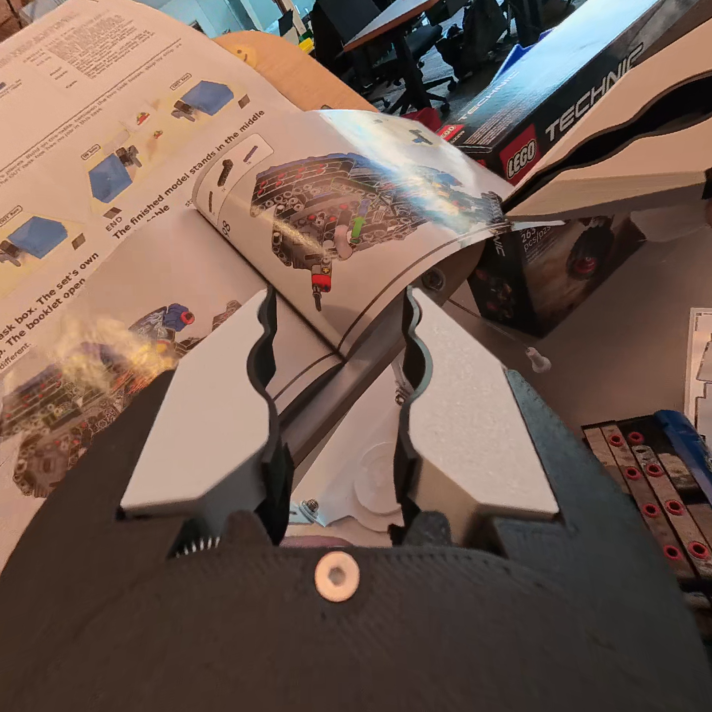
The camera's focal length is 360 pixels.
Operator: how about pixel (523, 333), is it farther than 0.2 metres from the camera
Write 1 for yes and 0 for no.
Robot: 1
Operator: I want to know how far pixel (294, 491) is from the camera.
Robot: 36.9 centimetres
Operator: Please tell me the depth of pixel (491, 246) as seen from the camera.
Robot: 28.2 centimetres
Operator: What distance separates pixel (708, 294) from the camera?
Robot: 29.3 centimetres
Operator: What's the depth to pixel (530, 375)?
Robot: 32.6 centimetres
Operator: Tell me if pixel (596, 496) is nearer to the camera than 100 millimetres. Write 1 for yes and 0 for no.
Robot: 1
